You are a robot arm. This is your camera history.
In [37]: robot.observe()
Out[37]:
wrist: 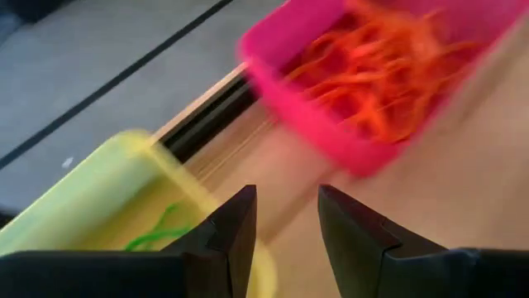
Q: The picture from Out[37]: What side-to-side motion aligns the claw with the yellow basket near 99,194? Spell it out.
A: left: twelve centimetres
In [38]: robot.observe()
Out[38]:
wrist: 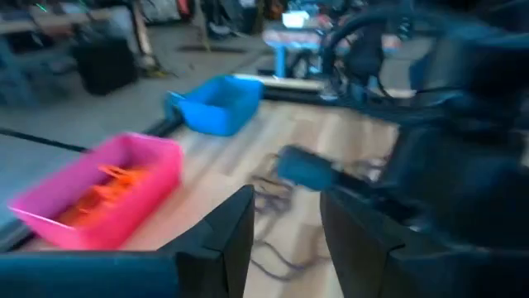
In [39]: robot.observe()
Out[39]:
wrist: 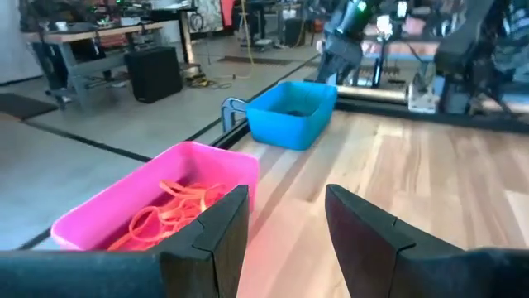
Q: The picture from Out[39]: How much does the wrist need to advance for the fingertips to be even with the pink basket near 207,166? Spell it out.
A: twenty-four centimetres
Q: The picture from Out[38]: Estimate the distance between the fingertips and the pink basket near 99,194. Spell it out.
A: thirty-seven centimetres
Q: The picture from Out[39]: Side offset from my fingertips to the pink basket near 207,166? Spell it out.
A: left: nine centimetres
